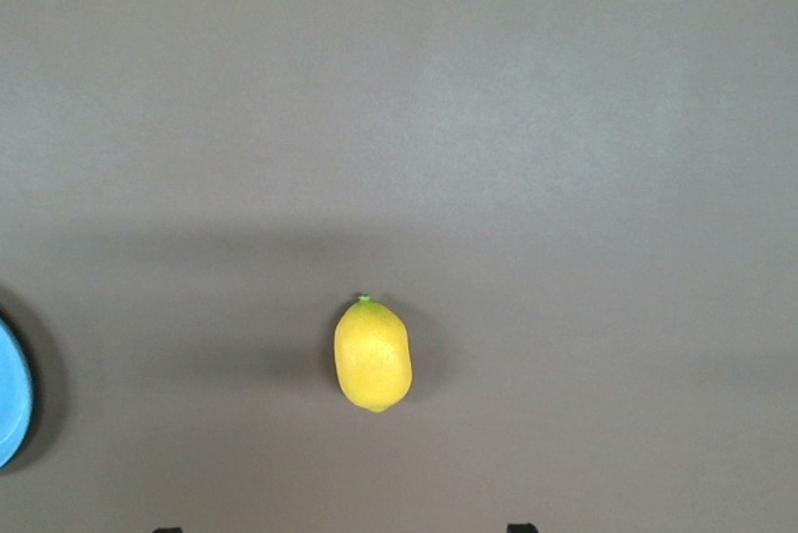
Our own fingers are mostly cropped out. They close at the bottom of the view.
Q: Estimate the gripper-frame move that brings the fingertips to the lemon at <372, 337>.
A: 5 millimeters to the right / 29 millimeters up / 240 millimeters forward
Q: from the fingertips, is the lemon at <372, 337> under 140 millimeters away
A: nope
